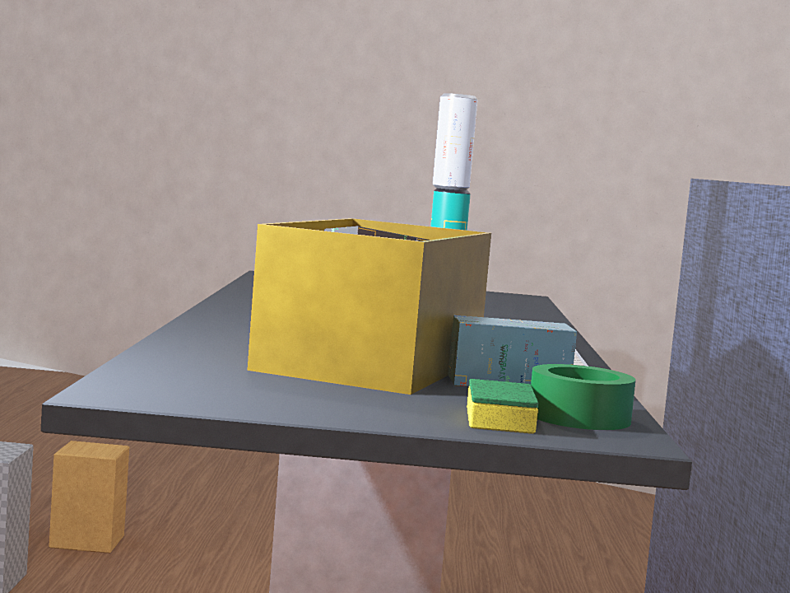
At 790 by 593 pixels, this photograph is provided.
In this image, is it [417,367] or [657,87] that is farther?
[657,87]

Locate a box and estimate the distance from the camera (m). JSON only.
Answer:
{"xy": [506, 348], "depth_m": 1.432}

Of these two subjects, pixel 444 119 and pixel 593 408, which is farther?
pixel 444 119

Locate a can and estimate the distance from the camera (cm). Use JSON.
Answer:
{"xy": [455, 142], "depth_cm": 172.8}

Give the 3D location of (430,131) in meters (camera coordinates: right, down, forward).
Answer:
(0.146, -0.671, 4.979)

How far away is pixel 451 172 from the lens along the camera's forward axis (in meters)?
1.733

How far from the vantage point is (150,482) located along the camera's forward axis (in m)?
4.223

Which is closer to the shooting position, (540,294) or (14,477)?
(14,477)

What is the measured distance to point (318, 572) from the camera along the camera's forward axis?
2893mm

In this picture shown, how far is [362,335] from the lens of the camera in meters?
1.369

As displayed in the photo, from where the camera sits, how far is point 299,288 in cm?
138.9

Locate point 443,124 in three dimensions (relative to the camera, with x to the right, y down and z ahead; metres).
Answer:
(0.068, -0.243, 1.734)

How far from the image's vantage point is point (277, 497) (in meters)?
2.875

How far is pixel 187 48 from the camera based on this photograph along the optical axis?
5.528 m

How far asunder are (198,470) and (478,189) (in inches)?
61.41

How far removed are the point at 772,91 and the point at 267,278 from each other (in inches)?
132.45

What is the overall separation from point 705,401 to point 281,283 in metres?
1.082

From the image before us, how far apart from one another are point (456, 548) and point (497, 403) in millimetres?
2665

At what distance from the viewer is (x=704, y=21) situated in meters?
4.434
